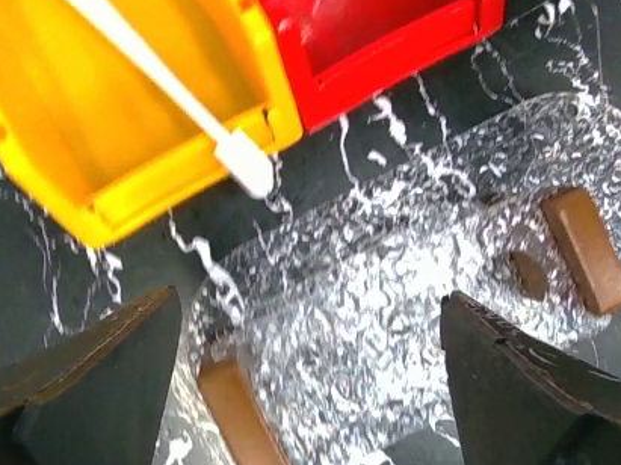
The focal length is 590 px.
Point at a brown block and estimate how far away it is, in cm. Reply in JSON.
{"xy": [579, 231], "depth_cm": 26.0}
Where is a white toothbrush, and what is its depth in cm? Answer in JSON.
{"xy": [244, 159], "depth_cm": 26.6}
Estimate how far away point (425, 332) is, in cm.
32.8
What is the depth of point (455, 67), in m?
0.339
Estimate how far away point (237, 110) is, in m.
0.317
